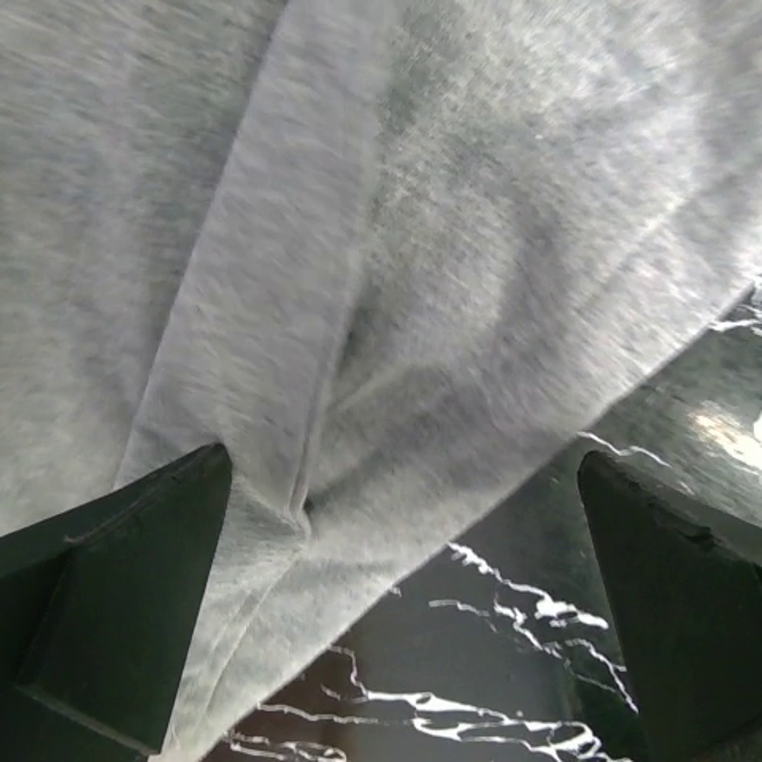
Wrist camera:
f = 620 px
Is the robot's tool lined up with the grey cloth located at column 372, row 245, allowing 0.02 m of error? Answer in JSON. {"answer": false}
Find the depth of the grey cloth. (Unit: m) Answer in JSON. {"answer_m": 0.12}
